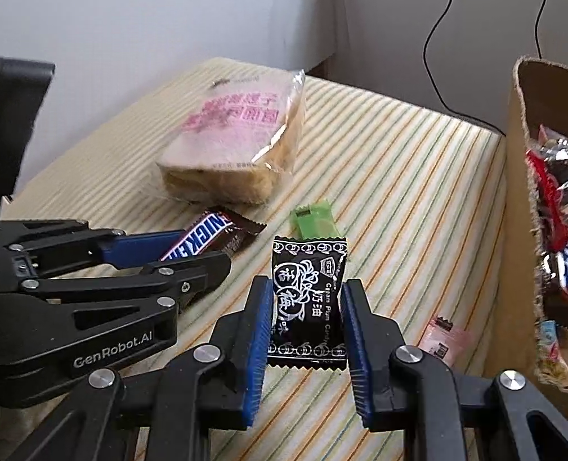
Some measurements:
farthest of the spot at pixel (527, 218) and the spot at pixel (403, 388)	the spot at pixel (527, 218)
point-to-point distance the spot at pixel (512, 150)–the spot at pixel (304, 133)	16 cm
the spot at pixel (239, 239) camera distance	20 cm
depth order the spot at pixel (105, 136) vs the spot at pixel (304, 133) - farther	the spot at pixel (105, 136)
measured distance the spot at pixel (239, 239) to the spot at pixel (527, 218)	15 cm
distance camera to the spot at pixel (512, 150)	19 cm
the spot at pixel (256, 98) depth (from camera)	23 cm
